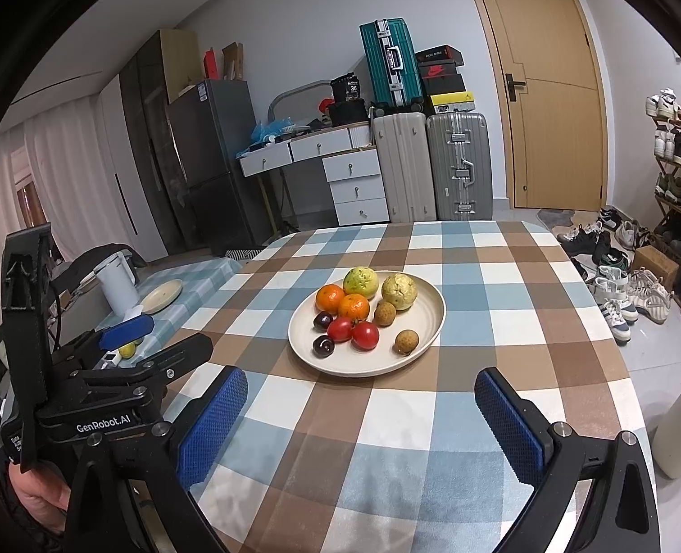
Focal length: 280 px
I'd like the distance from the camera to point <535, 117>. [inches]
64.6 in or so.

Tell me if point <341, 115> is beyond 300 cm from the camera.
No.

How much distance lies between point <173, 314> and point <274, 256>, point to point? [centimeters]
~42.1 cm

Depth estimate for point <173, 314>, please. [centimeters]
Roughly 78.0 cm from the viewpoint.

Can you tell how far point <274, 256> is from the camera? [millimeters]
Estimated at 700 mm.

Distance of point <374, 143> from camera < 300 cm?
Yes.

